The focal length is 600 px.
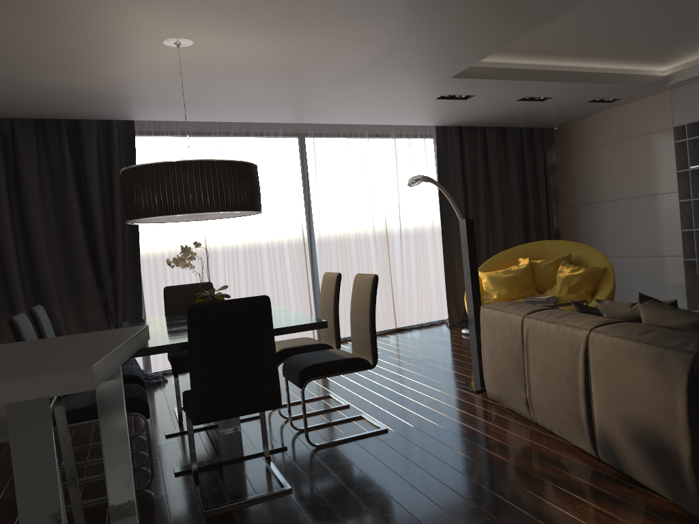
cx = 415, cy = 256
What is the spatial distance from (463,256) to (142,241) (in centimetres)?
349

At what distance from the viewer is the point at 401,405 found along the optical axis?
4225mm

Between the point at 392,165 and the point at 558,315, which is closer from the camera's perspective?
the point at 558,315

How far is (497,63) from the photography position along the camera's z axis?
18.0 ft

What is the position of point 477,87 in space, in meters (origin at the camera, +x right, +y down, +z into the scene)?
(0.58, -1.57, 5.58)

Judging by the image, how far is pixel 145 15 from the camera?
3.25m

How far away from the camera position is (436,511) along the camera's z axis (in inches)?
101

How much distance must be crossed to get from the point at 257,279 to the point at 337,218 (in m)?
1.21

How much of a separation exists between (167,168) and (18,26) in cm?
108

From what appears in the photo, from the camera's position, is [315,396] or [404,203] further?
[404,203]

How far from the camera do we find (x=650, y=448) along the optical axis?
243 cm

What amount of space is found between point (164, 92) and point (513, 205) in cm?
475

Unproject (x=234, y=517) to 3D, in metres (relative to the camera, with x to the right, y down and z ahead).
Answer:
(-0.81, 1.17, 2.68)

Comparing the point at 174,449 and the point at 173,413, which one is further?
the point at 173,413

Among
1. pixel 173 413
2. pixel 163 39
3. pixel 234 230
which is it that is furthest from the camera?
pixel 234 230

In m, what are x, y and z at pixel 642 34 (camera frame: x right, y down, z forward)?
(1.90, -1.86, 5.03)

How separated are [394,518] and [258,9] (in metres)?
2.70

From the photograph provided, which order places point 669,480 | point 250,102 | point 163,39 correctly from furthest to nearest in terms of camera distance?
point 250,102, point 163,39, point 669,480

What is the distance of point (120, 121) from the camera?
584cm

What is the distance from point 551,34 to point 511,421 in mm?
3057

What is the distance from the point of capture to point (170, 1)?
122 inches

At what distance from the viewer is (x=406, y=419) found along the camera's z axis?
3893 mm

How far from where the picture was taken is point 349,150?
7225 millimetres
